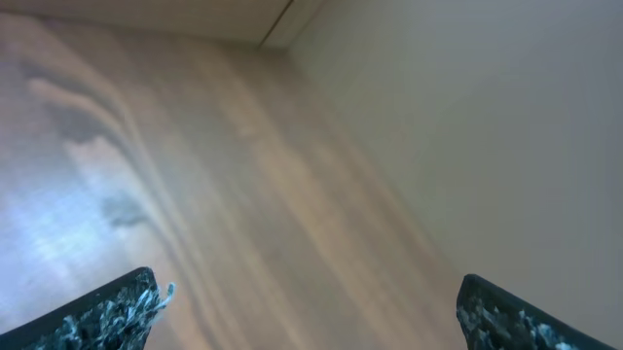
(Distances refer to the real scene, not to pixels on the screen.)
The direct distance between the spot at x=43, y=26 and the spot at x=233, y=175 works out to 33.4cm.
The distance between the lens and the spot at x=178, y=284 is 36.8cm.
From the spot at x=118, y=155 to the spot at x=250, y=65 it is 41.9cm.
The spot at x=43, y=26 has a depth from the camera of 44.0cm.
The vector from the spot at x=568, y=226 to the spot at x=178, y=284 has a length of 78.6cm.
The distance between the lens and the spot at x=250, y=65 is 74.0cm.
